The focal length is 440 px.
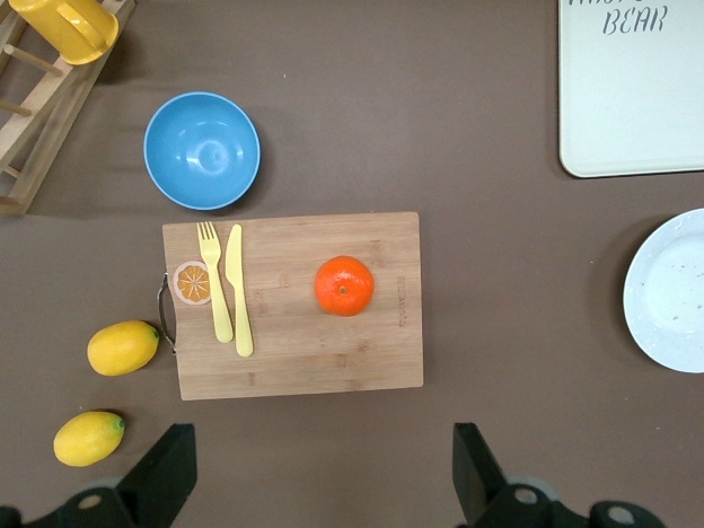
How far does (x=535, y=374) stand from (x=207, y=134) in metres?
0.545

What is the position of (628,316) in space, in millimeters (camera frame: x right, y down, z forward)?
(370, 70, 578)

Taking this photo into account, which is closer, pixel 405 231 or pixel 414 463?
pixel 405 231

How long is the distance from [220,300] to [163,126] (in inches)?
8.77

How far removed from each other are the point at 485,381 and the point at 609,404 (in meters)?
0.186

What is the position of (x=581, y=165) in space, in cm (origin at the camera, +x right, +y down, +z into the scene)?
(30.3, -13.0, 57.3)

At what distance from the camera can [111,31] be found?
18.91 inches

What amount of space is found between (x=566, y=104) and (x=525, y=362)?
13.77 inches

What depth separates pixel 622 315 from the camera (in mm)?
604

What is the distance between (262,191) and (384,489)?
0.451m

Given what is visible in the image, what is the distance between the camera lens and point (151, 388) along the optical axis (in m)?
0.596

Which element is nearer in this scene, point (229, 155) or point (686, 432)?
point (229, 155)

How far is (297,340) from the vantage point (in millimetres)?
580

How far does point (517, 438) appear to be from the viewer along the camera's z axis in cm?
61.9

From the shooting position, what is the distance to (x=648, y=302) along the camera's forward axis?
1.962 feet

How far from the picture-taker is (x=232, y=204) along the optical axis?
1.872 ft

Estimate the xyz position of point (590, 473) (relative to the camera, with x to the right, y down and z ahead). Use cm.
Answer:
(34.8, 30.6, 62.9)

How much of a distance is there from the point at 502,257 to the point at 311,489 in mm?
422

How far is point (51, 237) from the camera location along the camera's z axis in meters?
0.569

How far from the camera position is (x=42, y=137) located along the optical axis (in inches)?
21.48

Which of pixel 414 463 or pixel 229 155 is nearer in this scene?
pixel 229 155
